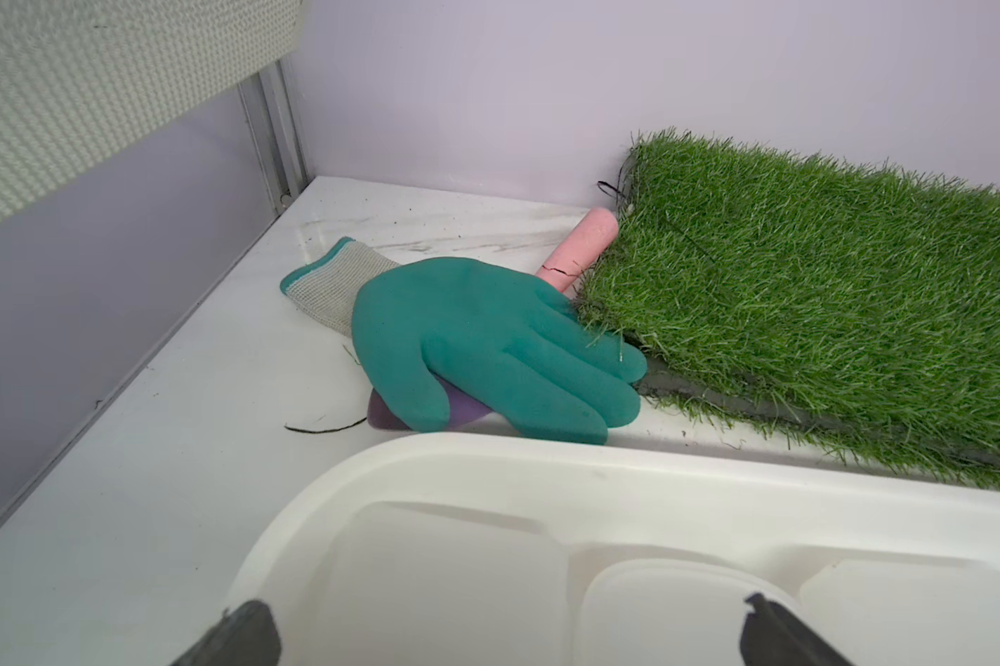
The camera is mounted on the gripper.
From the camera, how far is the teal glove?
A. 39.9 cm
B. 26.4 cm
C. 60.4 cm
B. 26.4 cm
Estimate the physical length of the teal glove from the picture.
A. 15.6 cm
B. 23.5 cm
A. 15.6 cm
